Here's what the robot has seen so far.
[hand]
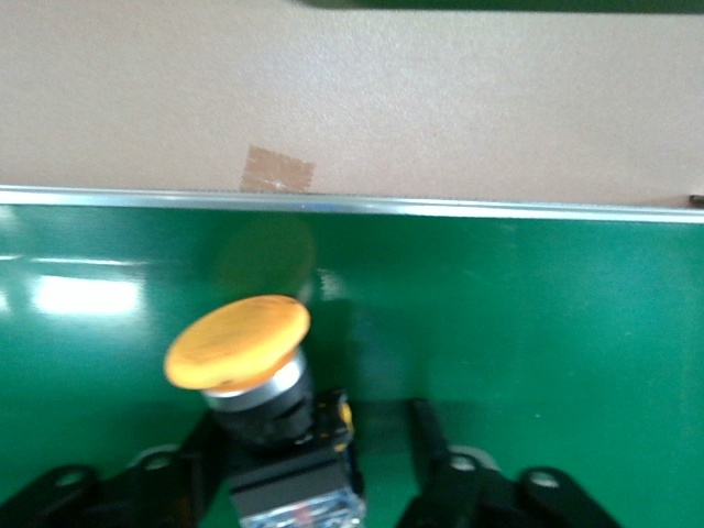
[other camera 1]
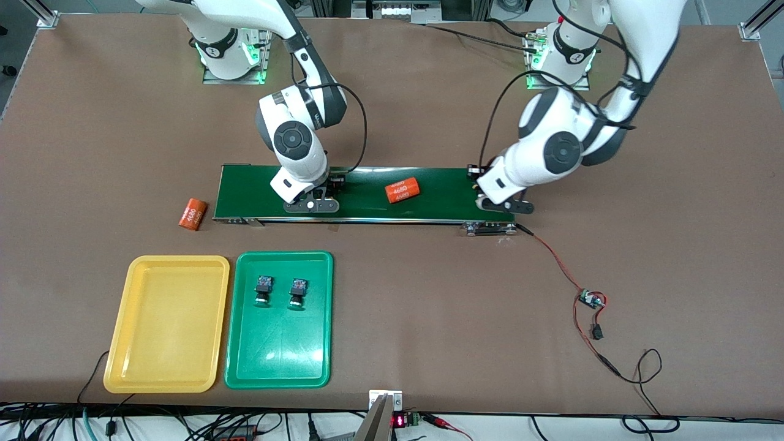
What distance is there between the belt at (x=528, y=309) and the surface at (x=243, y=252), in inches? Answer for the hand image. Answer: 3.5 inches
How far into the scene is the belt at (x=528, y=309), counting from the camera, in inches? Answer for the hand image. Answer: 5.2 inches
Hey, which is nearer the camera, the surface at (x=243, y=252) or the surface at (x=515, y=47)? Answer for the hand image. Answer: the surface at (x=243, y=252)
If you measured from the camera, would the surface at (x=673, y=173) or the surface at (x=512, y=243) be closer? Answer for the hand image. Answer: the surface at (x=512, y=243)
